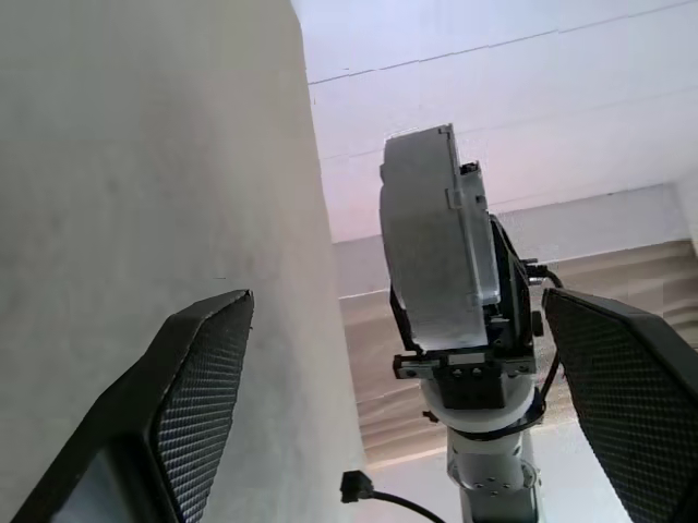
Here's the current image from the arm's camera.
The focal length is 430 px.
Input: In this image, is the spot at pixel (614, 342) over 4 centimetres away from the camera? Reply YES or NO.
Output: YES
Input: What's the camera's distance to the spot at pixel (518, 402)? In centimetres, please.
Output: approximately 24.7 centimetres
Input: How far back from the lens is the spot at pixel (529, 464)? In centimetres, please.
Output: approximately 27.6 centimetres
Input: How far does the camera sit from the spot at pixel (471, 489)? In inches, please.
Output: approximately 10.9 inches
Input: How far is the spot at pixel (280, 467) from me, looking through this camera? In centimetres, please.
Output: approximately 28.5 centimetres
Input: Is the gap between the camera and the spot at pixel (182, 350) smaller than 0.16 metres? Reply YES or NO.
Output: YES
